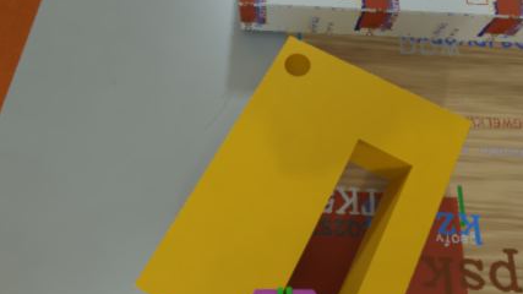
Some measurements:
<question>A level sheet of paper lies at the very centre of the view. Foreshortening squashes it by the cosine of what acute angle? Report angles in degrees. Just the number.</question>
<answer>19</answer>
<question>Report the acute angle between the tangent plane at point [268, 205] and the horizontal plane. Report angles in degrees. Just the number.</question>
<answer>0</answer>
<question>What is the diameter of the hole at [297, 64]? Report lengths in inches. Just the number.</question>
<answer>0.6</answer>
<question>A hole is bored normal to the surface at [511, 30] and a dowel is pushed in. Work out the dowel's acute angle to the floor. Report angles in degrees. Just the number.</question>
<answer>0</answer>
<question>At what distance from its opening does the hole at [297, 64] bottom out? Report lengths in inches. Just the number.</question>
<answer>0.3</answer>
